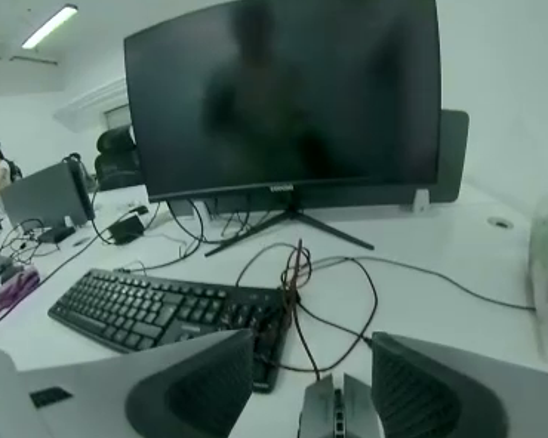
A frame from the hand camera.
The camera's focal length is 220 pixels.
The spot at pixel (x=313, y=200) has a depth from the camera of 57 cm.
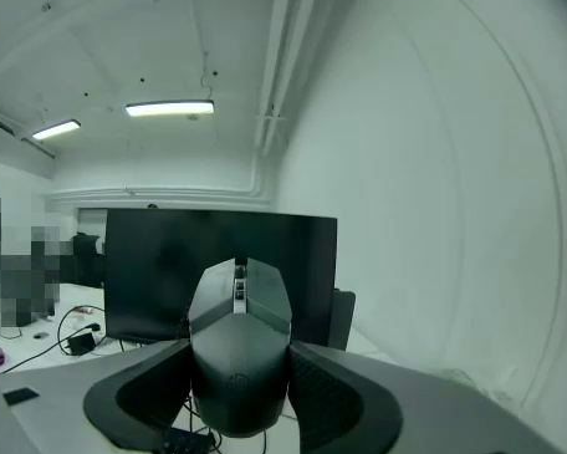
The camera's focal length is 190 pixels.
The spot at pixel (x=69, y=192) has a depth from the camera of 252 cm.
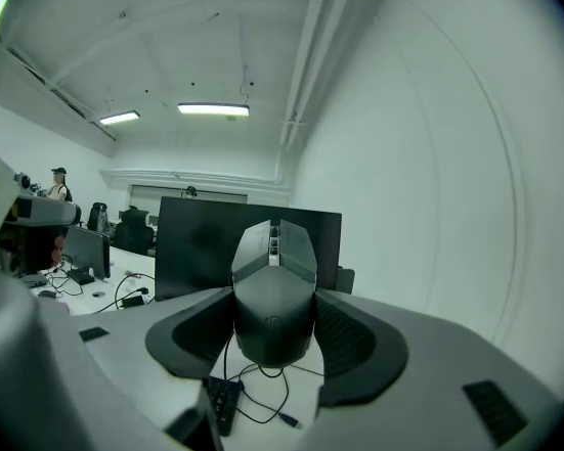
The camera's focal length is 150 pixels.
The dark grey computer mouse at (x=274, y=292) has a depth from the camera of 8 cm.
